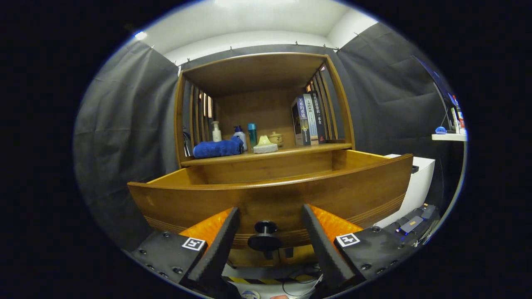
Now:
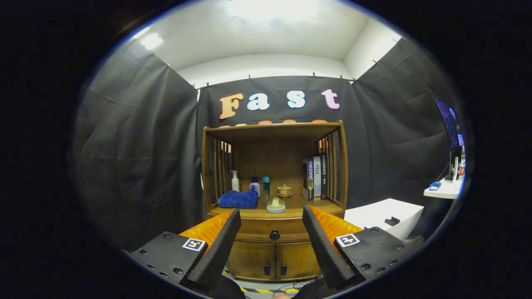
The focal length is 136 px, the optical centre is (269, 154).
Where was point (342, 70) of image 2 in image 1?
[326, 43]
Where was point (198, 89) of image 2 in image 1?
[179, 65]
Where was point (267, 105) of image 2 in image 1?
hidden
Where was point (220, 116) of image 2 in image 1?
hidden
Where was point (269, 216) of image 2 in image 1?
[258, 155]
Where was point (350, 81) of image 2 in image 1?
[334, 50]
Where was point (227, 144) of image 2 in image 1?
[206, 95]
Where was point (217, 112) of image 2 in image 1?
hidden
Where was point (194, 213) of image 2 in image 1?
hidden
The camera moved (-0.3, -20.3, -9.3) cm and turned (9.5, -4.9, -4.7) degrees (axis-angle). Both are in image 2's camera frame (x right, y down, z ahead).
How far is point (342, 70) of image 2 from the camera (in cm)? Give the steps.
Match in image 1: (326, 43)
Lens distortion: too large to triangulate
Depth by eye ~ 188.9 cm
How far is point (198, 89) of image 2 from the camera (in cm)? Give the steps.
Match in image 1: (179, 65)
Lens distortion: too large to triangulate
Depth by eye ~ 151.5 cm
